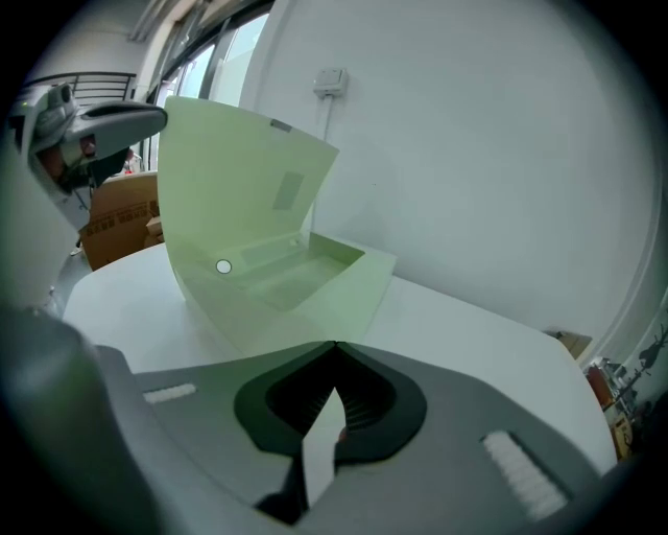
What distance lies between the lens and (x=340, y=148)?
0.384 m

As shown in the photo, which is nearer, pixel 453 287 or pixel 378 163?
pixel 378 163

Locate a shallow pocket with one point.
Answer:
(279, 259)

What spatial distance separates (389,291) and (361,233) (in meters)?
0.200

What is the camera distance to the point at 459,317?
0.272m

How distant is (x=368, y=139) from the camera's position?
1.151 feet

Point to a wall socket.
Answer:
(332, 78)

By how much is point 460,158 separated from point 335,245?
15.55 inches

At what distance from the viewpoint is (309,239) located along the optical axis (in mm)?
429

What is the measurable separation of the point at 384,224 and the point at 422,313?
0.842 feet

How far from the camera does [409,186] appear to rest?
0.365 metres

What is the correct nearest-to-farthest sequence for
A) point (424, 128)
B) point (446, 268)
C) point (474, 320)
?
point (474, 320) < point (424, 128) < point (446, 268)

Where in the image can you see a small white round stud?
[223, 265]

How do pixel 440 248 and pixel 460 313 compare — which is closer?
pixel 460 313

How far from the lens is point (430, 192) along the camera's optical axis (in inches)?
13.86

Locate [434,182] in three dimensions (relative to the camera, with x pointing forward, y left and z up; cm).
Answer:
(33.9, -25.0, 20.9)

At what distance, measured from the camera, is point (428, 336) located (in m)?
0.230

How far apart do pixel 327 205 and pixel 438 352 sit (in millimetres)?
448

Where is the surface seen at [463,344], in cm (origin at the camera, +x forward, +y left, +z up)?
(21.6, -22.4, -14.1)

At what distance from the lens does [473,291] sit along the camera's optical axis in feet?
1.304
